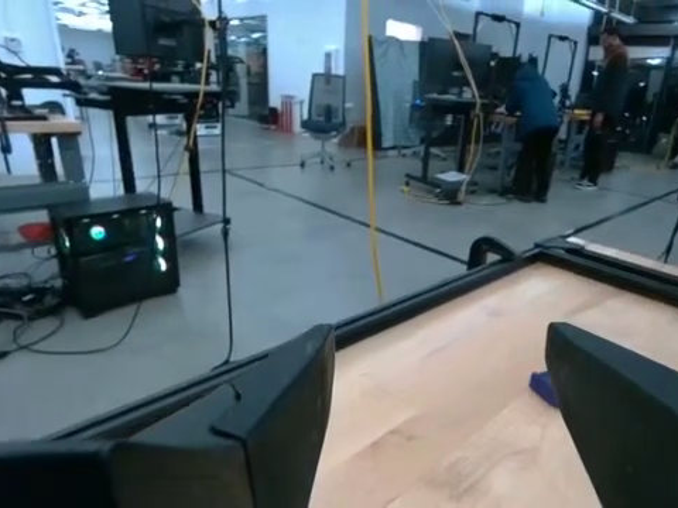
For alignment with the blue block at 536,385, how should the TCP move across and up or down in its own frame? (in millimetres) 115 to the right, 193 down
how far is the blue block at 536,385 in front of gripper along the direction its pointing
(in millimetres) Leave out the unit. 252
